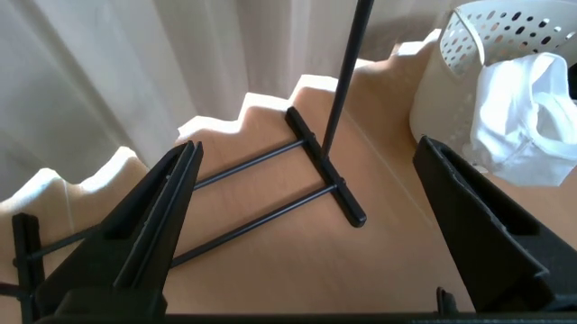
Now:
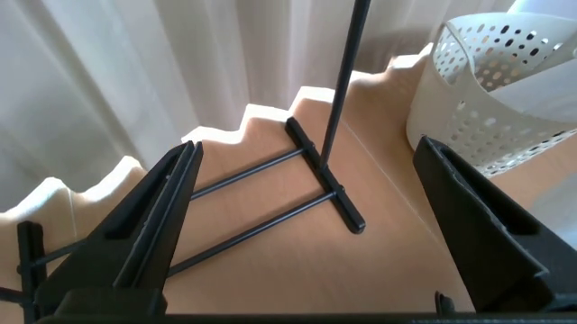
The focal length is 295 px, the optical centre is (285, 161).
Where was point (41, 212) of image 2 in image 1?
[35, 204]
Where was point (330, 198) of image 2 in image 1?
[331, 191]
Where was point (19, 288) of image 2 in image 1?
[16, 281]
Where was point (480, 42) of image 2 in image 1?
[489, 30]
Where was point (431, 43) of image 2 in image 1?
[437, 30]
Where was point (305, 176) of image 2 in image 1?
[305, 168]
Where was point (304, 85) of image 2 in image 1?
[305, 73]
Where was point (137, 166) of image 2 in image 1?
[133, 156]
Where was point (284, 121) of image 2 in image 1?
[284, 111]
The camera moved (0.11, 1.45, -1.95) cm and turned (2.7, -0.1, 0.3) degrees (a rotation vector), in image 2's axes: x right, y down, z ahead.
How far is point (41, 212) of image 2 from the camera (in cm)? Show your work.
Same point in image 1: (35, 204)
Lens distortion: small
Without the rotation = (35, 204) rotated by (-2.7, 0.1, -0.3) degrees = (34, 220)
Disparity in y = 220 - 212 = 8 px, too small to triangulate
Depth by eye: about 77.7 cm
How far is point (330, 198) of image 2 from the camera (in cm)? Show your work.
Same point in image 1: (331, 191)
Lens distortion: small
Without the rotation = (331, 191) rotated by (-2.7, 0.1, -0.3) degrees = (332, 205)
Disparity in y = 205 - 198 = 7 px, too small to triangulate
Depth by eye: about 81.1 cm
